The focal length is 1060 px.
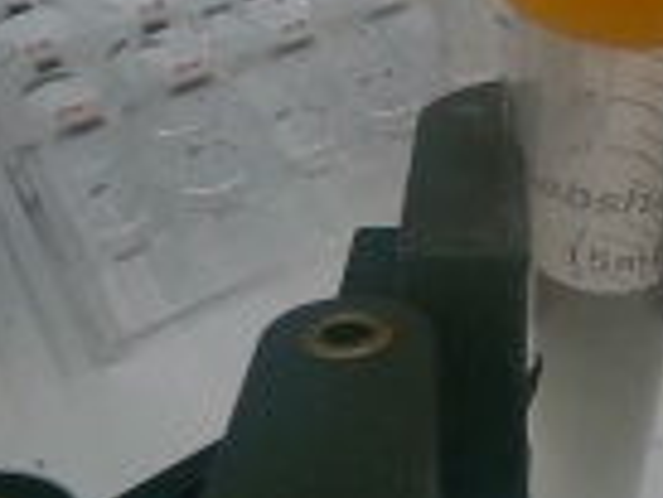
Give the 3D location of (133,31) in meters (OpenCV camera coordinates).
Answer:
(-0.042, -0.048, 0.240)

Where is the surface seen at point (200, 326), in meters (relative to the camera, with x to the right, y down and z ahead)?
(-0.030, 0.018, 0.267)

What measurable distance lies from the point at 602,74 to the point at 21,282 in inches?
9.55

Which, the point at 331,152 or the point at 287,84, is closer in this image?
the point at 287,84

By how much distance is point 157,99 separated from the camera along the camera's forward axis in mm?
225

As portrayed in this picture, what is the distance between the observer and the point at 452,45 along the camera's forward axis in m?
0.257

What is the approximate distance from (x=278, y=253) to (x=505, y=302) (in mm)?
199

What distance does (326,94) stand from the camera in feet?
0.804

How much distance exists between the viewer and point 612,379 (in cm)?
9.0

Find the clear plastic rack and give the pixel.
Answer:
[157,123]

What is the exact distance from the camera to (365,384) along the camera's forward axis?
0.226ft

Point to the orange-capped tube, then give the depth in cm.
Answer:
(617, 123), 6.6 cm

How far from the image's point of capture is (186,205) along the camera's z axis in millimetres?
249

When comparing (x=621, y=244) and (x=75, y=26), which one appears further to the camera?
(x=75, y=26)

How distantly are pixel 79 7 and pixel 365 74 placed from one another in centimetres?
6.5

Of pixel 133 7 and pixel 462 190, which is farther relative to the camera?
pixel 133 7

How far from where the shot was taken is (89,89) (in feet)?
0.749

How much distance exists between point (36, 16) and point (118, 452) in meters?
0.099

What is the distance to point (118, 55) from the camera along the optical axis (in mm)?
235
